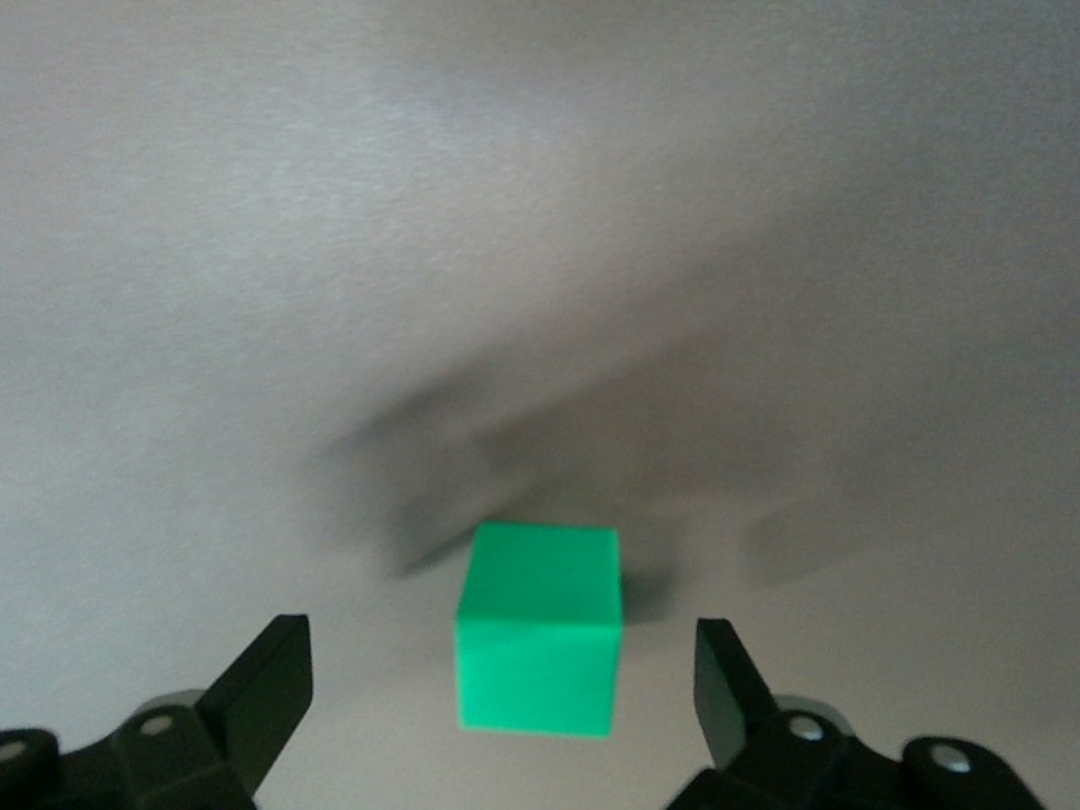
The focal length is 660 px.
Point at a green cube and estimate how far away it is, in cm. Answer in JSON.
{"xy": [537, 640], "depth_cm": 13.5}
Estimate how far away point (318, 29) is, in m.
0.12
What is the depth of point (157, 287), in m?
0.14
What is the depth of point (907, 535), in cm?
15.5
